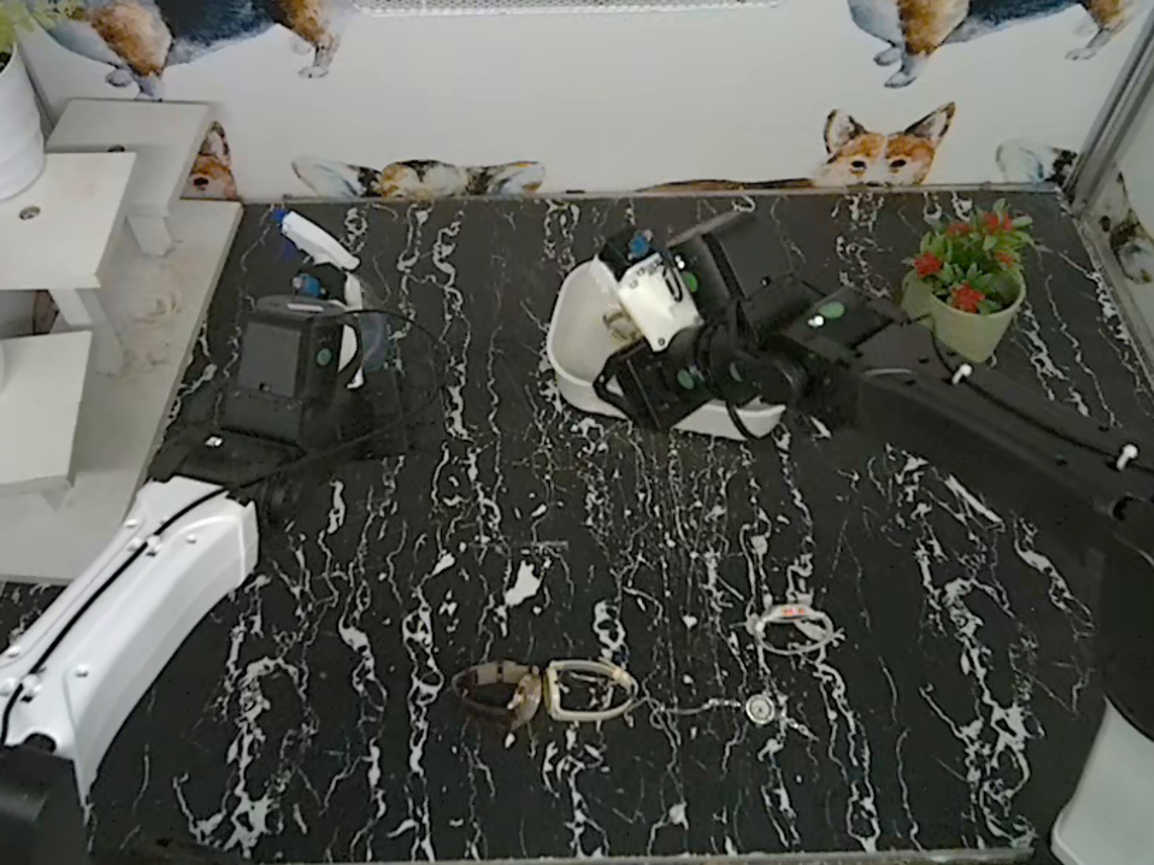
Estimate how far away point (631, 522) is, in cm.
98.3
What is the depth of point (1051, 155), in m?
1.260
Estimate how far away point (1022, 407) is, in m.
0.563
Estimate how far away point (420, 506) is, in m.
0.992
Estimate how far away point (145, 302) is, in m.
1.135
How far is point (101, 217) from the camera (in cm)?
91.8
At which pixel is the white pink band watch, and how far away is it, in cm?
(781, 628), 91.0 cm
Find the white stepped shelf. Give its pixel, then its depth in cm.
(38, 482), 82.7 cm
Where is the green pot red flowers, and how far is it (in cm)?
(964, 281), 100.9 cm
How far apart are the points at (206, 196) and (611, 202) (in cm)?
48.6
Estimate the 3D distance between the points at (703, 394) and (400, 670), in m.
0.361
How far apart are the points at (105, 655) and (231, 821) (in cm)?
41.9
